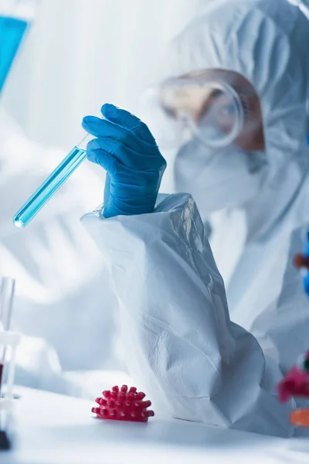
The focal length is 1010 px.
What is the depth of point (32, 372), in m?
1.499
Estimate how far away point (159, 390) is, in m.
1.303
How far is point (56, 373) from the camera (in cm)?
150.2
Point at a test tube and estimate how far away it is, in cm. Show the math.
Position in the image: (52, 184)
Endpoints: (15, 225), (92, 136)
Size in pixels = √((92 - 15)² + (225 - 136)²) = 118 px
True size ≈ 14.2 cm
Depth = focal length · true size / size in pixels = 1010 · 14.2 / 118 = 121.5 cm
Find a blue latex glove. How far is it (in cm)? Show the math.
Position in the image: (125, 161)
Endpoints: (108, 104), (141, 213)
Size in pixels = √((141 - 108)² + (213 - 104)²) = 114 px
True size ≈ 14.8 cm
Depth = focal length · true size / size in pixels = 1010 · 14.8 / 114 = 131.1 cm
